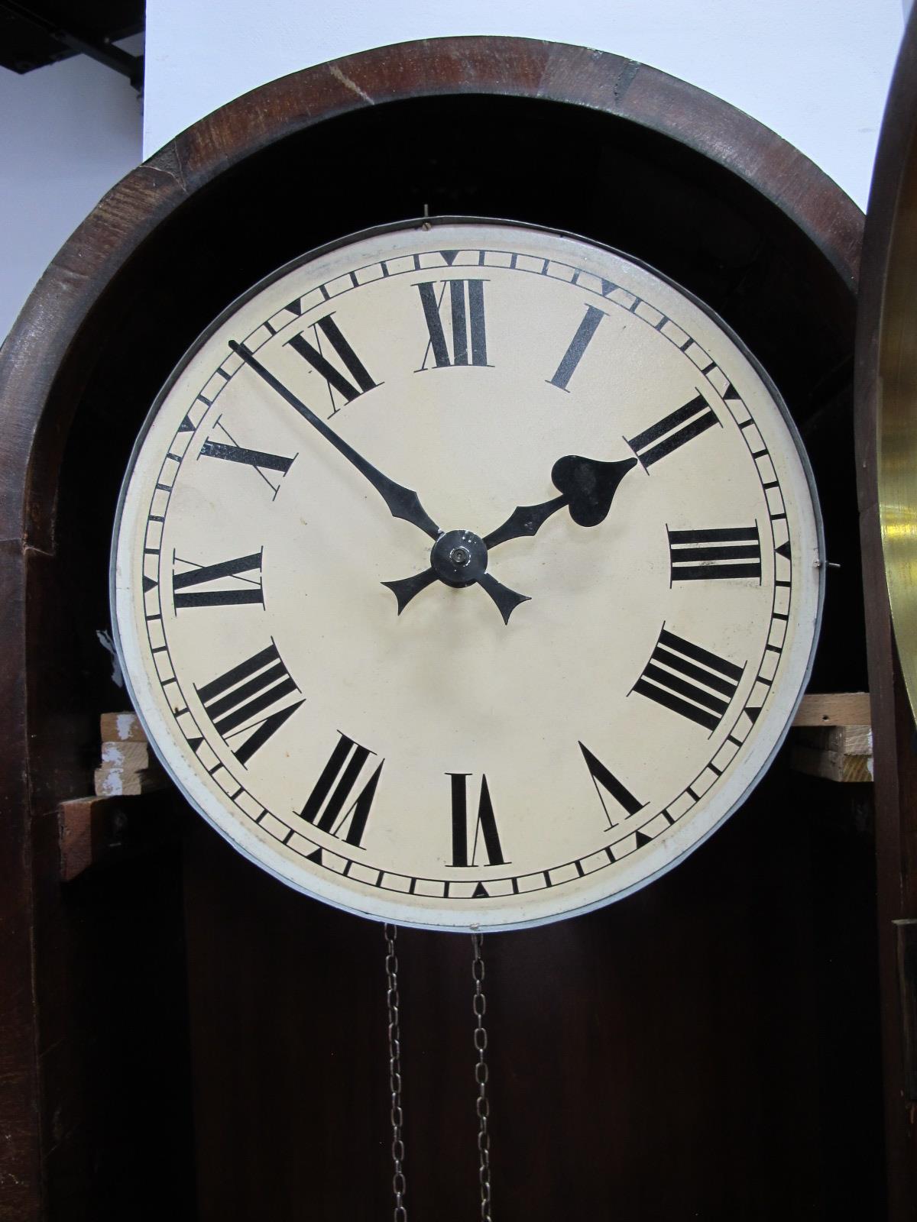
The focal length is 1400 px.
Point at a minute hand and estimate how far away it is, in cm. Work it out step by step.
Pixel: (376, 476)
Opposite edges: (229, 342), (439, 535)
Apparent span = √((439 - 229)² + (535 - 342)²) = 285 px
True span ≈ 12.8 cm
Depth = focal length × true span / apparent span = 1400 × 12.8 / 285 = 62.9 cm
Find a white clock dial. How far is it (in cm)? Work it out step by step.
Pixel: (431, 554)
Opposite edges: (171, 769), (768, 383)
Apparent span = √((768 - 171)² + (769 - 383)²) = 711 px
True span ≈ 31.5 cm
Depth = focal length × true span / apparent span = 1400 × 31.5 / 711 = 62.0 cm
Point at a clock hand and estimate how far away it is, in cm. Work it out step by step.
Pixel: (529, 518)
Opposite edges: (400, 614), (635, 460)
Apparent span = √((635 - 400)² + (614 - 460)²) = 281 px
True span ≈ 12.5 cm
Depth = focal length × true span / apparent span = 1400 × 12.5 / 281 = 62.3 cm
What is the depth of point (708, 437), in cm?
61.7
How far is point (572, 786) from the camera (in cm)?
61.0
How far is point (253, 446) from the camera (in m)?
0.628
